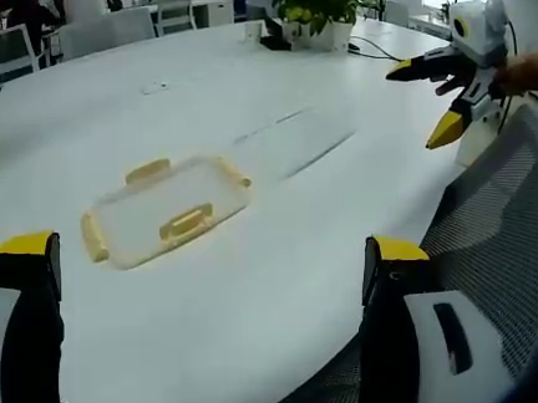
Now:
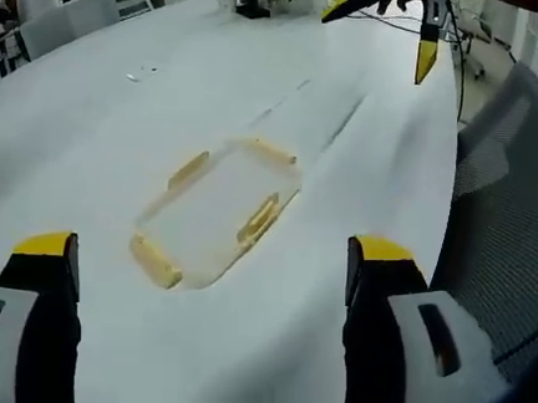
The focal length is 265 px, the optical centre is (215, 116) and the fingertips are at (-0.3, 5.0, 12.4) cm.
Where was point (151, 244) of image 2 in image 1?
[93, 223]
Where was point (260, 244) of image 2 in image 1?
[187, 247]
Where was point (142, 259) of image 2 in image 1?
[85, 234]
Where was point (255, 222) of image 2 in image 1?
[178, 224]
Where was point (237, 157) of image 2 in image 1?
[199, 170]
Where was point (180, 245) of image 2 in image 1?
[118, 230]
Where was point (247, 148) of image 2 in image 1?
[210, 164]
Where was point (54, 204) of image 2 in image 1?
[40, 180]
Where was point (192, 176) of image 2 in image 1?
[152, 177]
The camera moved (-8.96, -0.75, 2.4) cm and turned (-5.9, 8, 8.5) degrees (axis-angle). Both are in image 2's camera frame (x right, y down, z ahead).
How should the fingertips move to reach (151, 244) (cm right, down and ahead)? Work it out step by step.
Match in image 1: (93, 223)
Lens distortion: too large to triangulate
Depth by eye ≈ 23.4 cm
Right of the camera ≈ -6.3 cm
Down from the camera ≈ 12.7 cm
From the fingertips = (right, down, depth) − fingertips = (-6.3, 12.7, 23.4) − (-0.3, 5.0, 12.4) = (-6.0, 7.7, 11.0) cm
Would closing now pinch that exact spot? no
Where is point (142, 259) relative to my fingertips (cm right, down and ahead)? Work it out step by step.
Match in image 1: (85, 234)
Lens distortion: too large to triangulate
Depth by eye ≈ 22.2 cm
Right of the camera ≈ -7.0 cm
Down from the camera ≈ 13.9 cm
From the fingertips = (right, down, depth) − fingertips = (-7.0, 13.9, 22.2) − (-0.3, 5.0, 12.4) = (-6.7, 8.9, 9.8) cm
Would closing now pinch that exact spot? no
